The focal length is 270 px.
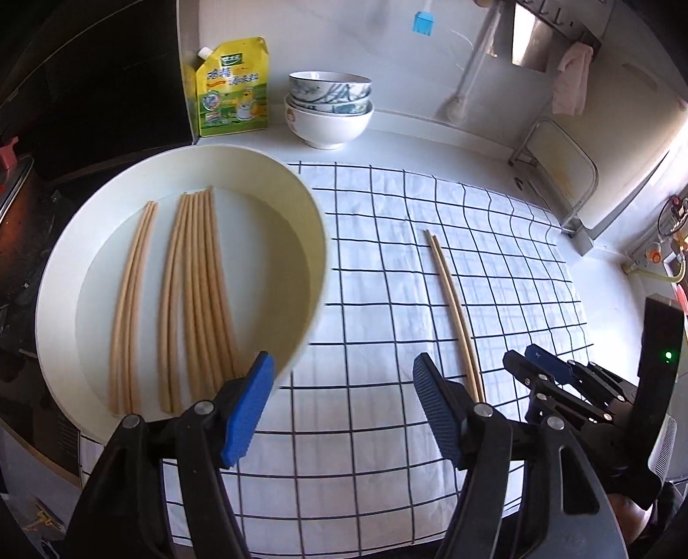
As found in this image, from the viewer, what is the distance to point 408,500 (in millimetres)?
164

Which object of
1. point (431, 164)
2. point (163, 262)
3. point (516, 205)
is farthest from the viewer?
point (431, 164)

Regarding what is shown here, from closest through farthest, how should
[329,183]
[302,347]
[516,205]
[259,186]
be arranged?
[302,347] → [259,186] → [329,183] → [516,205]

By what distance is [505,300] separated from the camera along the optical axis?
0.290m

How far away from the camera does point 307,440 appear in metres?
0.184

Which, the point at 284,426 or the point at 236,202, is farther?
the point at 236,202

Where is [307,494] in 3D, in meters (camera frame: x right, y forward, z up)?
(-0.029, 0.159, -0.169)

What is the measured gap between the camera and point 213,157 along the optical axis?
0.795 feet

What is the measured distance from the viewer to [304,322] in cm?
21.3

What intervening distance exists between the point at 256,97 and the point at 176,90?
13.8 centimetres

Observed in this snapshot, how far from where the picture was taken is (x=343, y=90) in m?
0.276

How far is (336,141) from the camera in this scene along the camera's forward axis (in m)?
0.357

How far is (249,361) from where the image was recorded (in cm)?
18.8

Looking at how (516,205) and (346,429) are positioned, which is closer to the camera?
(346,429)

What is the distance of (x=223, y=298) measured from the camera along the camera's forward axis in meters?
0.207

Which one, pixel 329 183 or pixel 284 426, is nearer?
pixel 284 426

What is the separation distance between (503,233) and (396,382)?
0.958 ft

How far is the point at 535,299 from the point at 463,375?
6.96 inches

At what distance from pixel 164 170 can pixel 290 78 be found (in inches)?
7.96

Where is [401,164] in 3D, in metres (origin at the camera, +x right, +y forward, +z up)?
(0.093, 0.400, 0.188)

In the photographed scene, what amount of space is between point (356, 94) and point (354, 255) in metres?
0.219

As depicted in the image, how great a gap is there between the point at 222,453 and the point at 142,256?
0.242 m

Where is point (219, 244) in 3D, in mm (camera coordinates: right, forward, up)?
(-120, 236, 34)
